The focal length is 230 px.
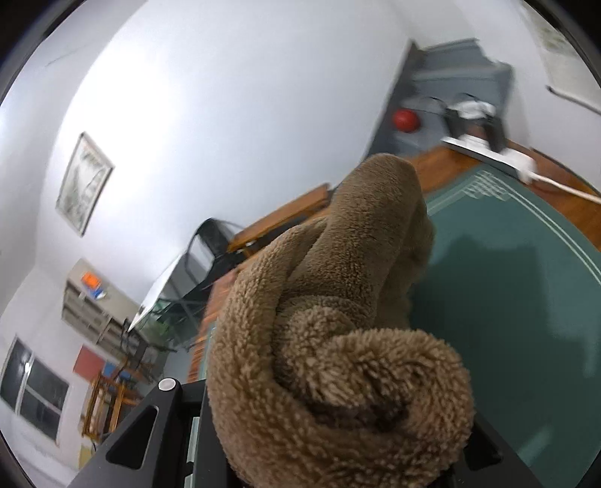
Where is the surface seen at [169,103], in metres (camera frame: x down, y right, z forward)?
(-1.264, -1.051, 1.254)

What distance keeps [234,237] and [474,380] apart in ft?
6.822

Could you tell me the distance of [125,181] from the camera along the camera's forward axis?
1603 millimetres

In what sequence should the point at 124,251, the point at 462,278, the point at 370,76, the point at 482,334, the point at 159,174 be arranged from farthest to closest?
the point at 124,251, the point at 159,174, the point at 370,76, the point at 462,278, the point at 482,334

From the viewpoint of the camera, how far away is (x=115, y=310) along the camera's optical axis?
7.412ft

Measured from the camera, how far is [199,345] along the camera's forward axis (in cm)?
54.8

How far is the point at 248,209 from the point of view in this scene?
1.921 m

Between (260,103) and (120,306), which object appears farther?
(120,306)

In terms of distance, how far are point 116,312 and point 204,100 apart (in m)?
2.710

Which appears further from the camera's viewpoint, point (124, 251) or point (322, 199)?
point (124, 251)

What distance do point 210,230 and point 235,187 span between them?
1.532ft

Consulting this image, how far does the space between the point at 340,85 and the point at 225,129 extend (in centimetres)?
92.0

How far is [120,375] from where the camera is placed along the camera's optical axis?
82.31 inches

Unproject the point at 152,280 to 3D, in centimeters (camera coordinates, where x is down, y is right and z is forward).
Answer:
(19.2, -182.0, 236.0)

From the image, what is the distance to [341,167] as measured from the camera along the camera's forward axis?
1721 millimetres

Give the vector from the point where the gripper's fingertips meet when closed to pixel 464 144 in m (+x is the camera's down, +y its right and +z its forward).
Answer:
(-0.285, 0.330, 0.216)

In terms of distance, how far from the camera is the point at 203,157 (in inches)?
62.76

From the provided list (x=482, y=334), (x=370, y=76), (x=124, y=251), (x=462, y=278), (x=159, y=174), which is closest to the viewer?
(x=482, y=334)

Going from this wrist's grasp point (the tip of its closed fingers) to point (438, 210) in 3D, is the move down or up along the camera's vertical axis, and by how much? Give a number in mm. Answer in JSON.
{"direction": "up", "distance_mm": 127}

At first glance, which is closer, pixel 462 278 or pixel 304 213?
pixel 462 278

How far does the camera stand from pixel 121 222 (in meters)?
1.848

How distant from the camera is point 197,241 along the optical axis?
2.090 m

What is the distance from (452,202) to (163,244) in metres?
2.453

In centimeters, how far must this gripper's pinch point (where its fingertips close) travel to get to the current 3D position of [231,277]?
60.5

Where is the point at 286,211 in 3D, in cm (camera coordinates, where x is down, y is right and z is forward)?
(-37.6, -11.9, 159.7)

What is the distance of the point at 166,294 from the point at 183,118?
166.2cm

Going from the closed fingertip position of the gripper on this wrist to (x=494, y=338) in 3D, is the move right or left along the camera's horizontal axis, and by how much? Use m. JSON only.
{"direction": "right", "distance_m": 0.199}
